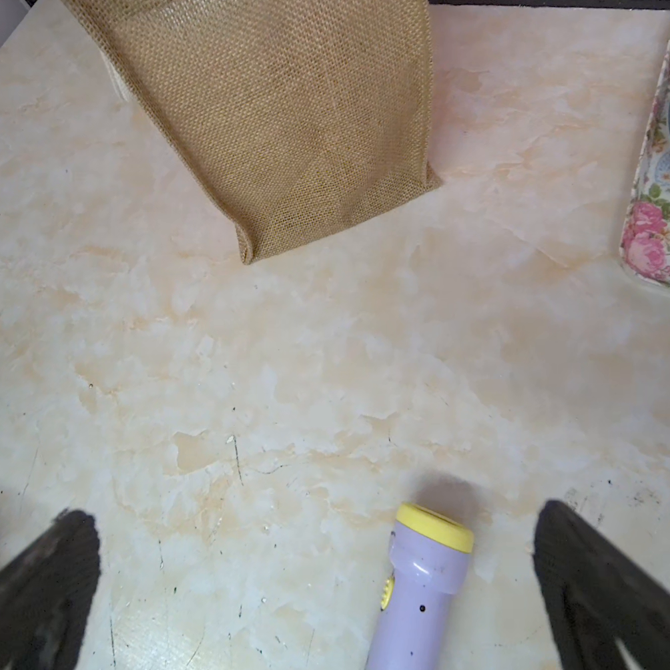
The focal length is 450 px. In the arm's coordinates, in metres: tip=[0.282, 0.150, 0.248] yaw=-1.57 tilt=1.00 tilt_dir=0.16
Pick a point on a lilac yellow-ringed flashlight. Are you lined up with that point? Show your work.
Lilac yellow-ringed flashlight: pixel (418, 586)
Where the gripper would land if lowered straight down: (395, 545)
Offset right in the image ≈ 0.012 m
Offset up in the image ≈ -0.018 m
Image right, in the arm's axes = (cos(yaw), sin(yaw)) = (cos(-1.57), sin(-1.57)) = (0.001, -1.000)
Image up, in the arm's axes = (-sin(yaw), cos(yaw)) = (1.000, 0.001)
Move = offset right × image right + offset up × image up = 0.012 × (0.001, -1.000) + (-0.018) × (1.000, 0.001) = (-0.018, -0.012) m
New position = tip + move = (0.282, 0.150) + (-0.018, -0.012) = (0.264, 0.138) m
Distance to move = √((-0.018)² + (-0.012)²) = 0.022 m
Lined up (within 0.02 m)? 0.022 ≥ 0.02, so no
